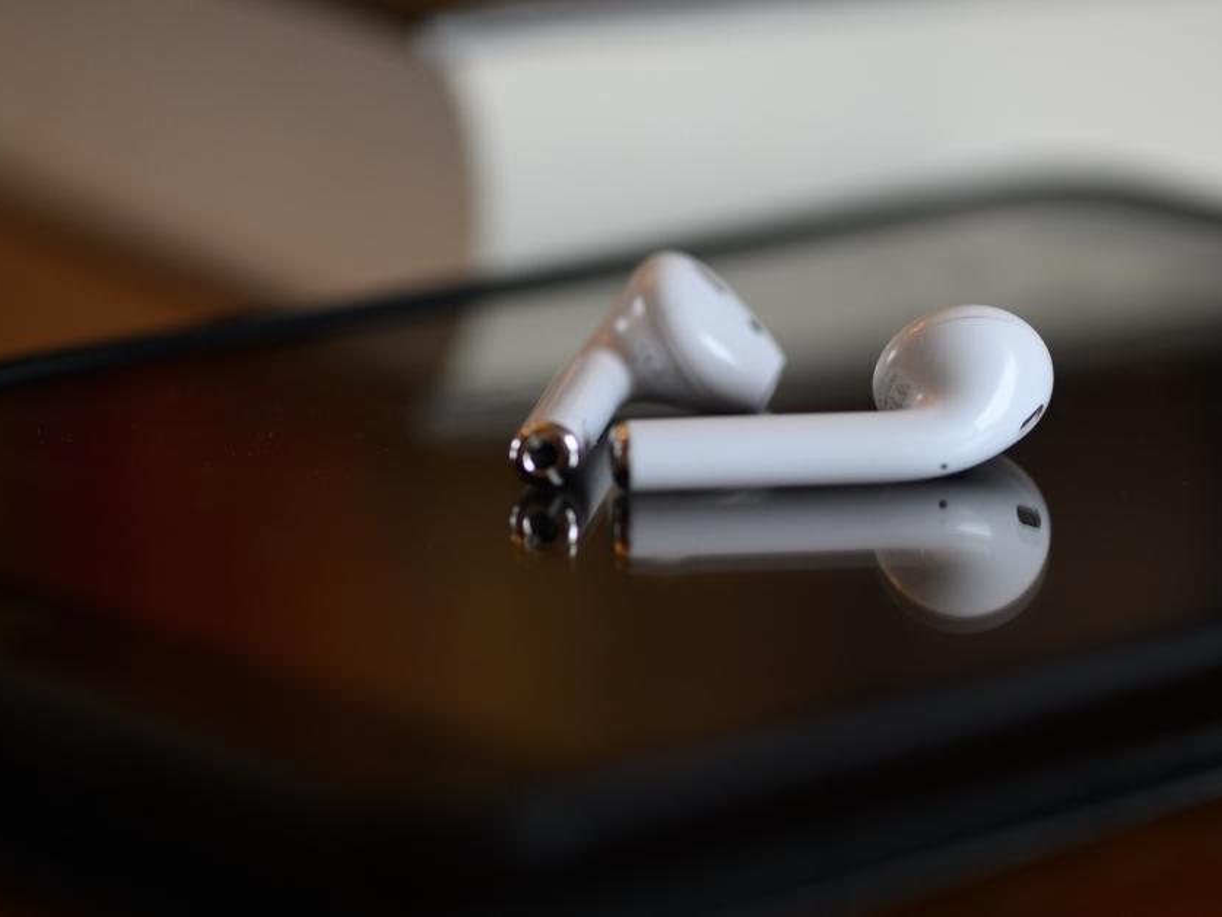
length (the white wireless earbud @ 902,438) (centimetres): 3.9
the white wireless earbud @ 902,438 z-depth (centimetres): 25.5
